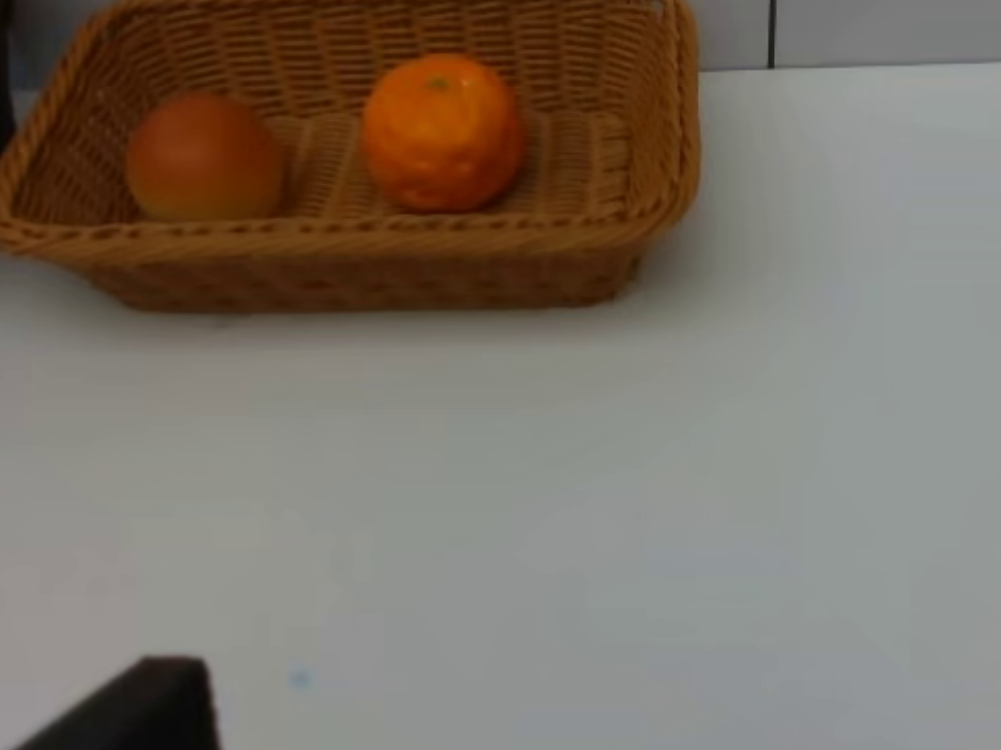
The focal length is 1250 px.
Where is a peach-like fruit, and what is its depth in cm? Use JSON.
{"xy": [200, 159], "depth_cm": 53.9}
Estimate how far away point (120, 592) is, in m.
0.456
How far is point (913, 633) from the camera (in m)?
0.431
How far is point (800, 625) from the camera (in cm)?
43.5
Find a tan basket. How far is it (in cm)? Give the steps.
Pixel: (359, 268)
Edges: (5, 158), (699, 141)
Size in the image = √((699 - 5)² + (158 - 141)²) = 694 px
Actual size ≈ 28.9 cm
Depth = focal length · actual size / size in the image = 1250 · 28.9 / 694 = 52.1 cm
